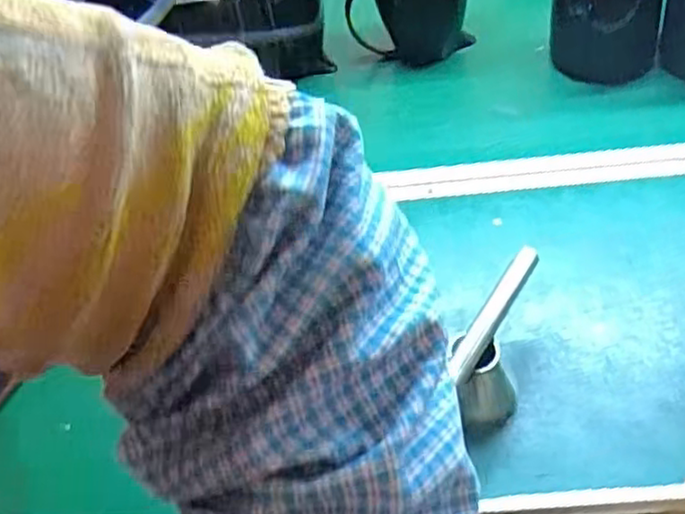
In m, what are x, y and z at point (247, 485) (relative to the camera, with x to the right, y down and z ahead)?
(-0.026, 0.064, 0.209)

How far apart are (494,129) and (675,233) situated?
255 mm

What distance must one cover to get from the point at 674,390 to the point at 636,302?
0.085 metres

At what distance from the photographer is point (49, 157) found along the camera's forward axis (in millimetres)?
176

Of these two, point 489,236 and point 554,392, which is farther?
point 489,236

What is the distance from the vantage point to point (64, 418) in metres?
0.592

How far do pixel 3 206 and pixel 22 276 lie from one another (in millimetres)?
19

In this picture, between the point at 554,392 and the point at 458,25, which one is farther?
the point at 458,25

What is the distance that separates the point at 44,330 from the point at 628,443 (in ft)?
1.439

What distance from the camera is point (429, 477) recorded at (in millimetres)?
218

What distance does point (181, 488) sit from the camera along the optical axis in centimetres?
22.3

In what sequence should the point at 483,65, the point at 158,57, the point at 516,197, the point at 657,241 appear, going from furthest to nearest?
the point at 483,65 → the point at 516,197 → the point at 657,241 → the point at 158,57

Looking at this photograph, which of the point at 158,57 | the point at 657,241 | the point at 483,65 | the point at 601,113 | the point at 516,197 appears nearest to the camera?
the point at 158,57

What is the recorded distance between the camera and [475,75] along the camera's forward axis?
88.1 cm

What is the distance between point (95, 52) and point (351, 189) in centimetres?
8.1

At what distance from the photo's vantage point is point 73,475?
0.603 metres

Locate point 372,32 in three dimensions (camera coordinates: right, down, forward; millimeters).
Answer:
(41, -304, 957)

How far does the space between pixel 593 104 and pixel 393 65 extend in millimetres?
272

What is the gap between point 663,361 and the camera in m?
0.548

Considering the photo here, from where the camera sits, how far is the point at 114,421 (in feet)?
1.952

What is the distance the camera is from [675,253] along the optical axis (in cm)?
61.3

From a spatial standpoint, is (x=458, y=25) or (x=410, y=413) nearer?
(x=410, y=413)

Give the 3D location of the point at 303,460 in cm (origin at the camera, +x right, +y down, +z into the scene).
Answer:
(-1.1, 5.8, 20.9)
